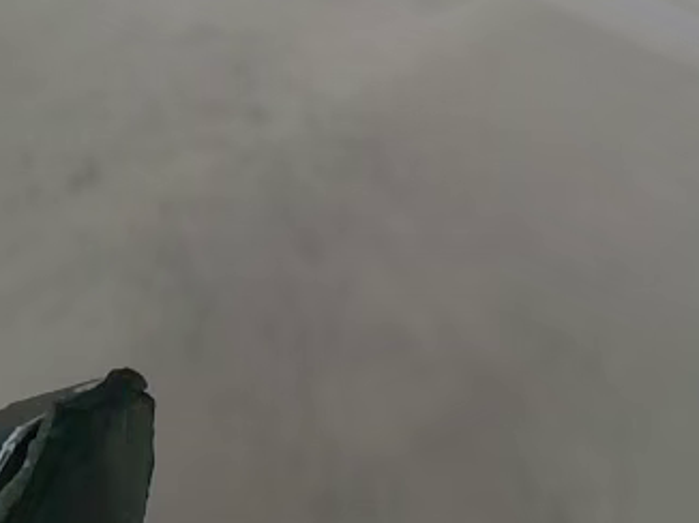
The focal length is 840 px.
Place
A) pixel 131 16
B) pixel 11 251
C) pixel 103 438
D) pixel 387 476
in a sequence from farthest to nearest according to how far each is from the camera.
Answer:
1. pixel 131 16
2. pixel 11 251
3. pixel 387 476
4. pixel 103 438

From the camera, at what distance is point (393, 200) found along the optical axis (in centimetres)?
23.3

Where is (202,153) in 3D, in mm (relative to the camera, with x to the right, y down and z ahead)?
(-43, -31, 248)

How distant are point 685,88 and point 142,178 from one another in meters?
0.166

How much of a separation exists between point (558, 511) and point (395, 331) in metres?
0.060

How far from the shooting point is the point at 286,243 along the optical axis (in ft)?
0.735

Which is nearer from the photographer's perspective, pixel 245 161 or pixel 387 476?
pixel 387 476

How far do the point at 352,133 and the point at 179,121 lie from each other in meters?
0.053

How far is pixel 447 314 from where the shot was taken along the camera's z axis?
20.6cm

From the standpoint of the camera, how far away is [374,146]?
0.247 meters

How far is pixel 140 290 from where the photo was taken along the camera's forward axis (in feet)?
0.704

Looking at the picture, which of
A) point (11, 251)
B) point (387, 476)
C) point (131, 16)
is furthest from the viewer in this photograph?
point (131, 16)

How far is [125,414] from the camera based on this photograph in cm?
9.1

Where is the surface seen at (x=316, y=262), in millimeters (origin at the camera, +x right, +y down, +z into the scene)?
(-9, 1, 219)

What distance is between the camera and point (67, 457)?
0.074m

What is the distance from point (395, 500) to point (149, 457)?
79 mm

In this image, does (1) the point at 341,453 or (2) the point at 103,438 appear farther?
(1) the point at 341,453

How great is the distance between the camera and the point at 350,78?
0.268 metres

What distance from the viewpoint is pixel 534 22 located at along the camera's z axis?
28.5cm

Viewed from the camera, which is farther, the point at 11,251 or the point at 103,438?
the point at 11,251

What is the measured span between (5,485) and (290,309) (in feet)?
0.468

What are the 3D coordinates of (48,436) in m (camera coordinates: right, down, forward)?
(-0.027, 0.016, 0.074)

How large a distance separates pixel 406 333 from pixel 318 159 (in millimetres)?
66
